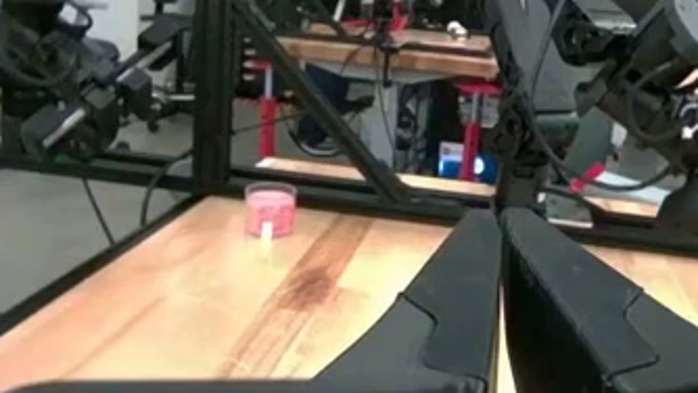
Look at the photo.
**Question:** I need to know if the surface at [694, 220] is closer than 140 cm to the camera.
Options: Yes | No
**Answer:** Yes

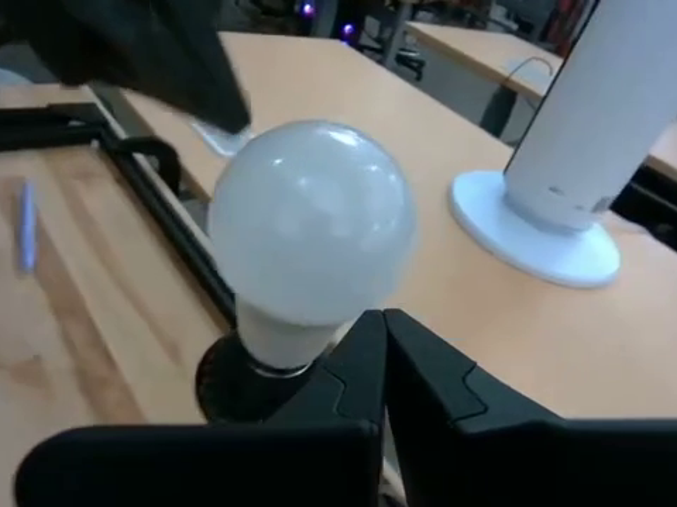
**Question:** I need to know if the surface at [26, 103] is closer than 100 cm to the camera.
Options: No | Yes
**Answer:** Yes

